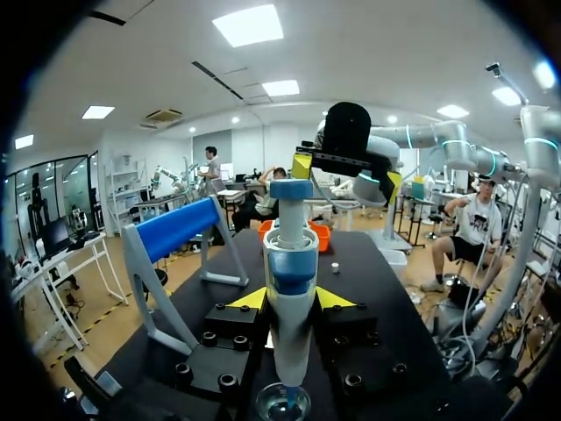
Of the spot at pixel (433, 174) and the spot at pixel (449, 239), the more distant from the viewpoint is the spot at pixel (433, 174).
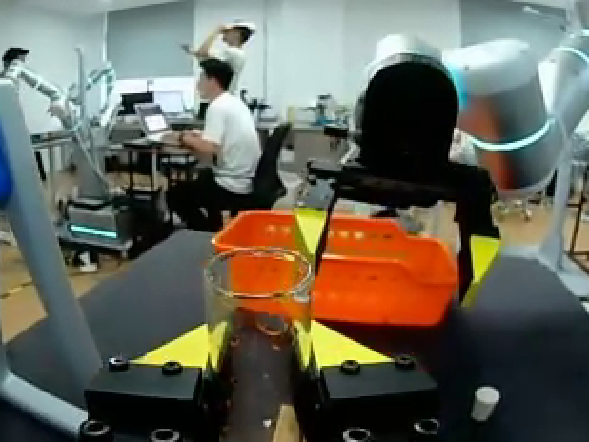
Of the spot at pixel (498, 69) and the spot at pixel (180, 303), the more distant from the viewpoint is the spot at pixel (180, 303).
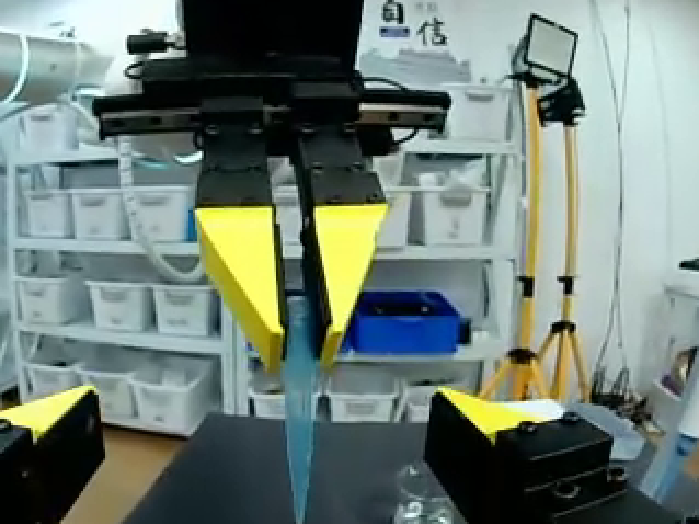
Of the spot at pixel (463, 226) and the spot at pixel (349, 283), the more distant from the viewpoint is the spot at pixel (463, 226).
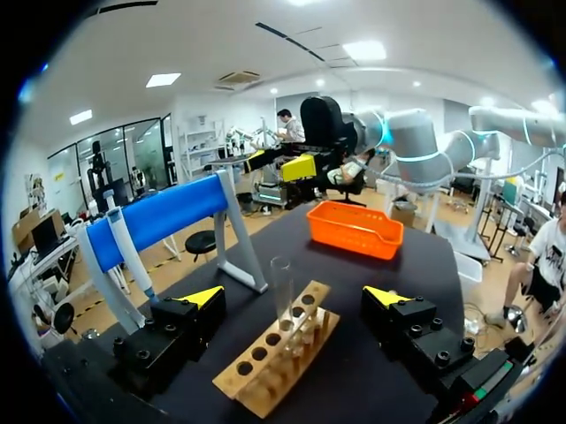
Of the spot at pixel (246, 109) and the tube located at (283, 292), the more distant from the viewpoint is the spot at pixel (246, 109).
